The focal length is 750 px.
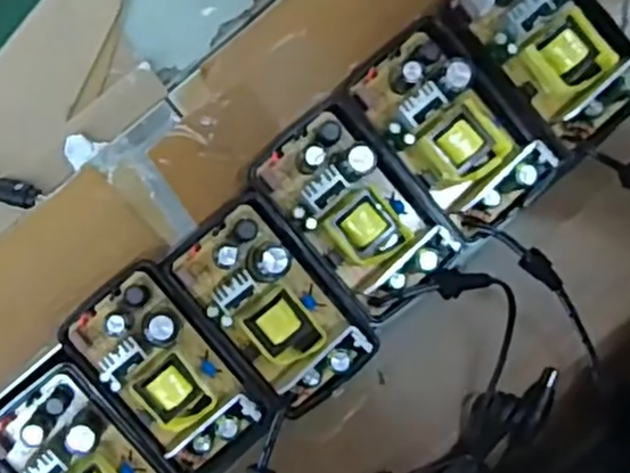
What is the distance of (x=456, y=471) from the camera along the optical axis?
35.3cm

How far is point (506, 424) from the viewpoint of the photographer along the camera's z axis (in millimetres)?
353

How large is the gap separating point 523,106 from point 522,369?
0.135 meters

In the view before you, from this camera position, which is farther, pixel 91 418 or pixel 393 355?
pixel 393 355

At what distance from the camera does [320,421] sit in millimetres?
360

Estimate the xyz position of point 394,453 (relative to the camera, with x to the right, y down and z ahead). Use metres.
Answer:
(0.038, 0.105, 0.359)

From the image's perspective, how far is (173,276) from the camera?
0.290 meters

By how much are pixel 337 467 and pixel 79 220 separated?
0.551 ft

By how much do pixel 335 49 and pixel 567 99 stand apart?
0.308ft

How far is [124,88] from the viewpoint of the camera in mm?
348

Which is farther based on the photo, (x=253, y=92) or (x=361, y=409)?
(x=361, y=409)

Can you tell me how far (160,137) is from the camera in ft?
1.008

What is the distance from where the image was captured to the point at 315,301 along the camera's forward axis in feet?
0.984

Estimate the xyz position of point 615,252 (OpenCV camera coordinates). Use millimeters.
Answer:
(148, 9, 383)

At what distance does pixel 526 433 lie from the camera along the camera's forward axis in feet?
1.167

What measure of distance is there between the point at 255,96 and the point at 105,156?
0.214 feet

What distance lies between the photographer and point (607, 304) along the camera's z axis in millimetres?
384

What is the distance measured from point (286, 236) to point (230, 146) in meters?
0.045

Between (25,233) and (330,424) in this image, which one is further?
(330,424)

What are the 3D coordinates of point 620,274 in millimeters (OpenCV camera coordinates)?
(151, 20, 385)

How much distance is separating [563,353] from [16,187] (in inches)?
10.63
